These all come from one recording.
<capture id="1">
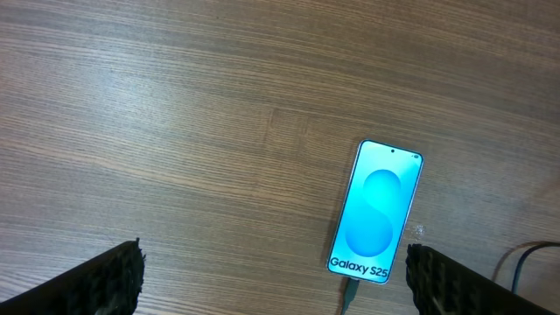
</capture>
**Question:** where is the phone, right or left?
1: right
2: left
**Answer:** 1: right

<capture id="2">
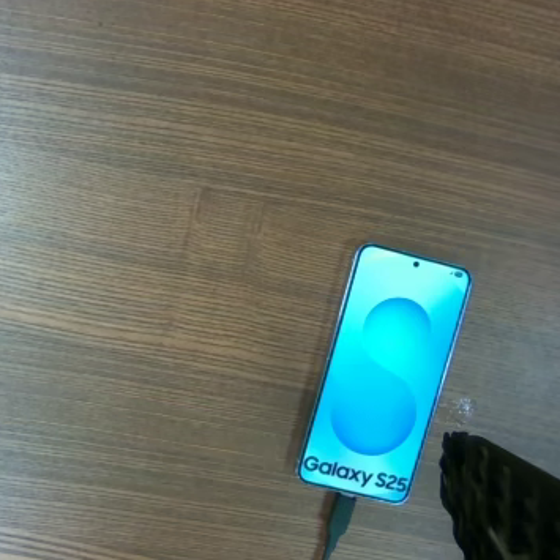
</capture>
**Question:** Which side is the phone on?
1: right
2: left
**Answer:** 1: right

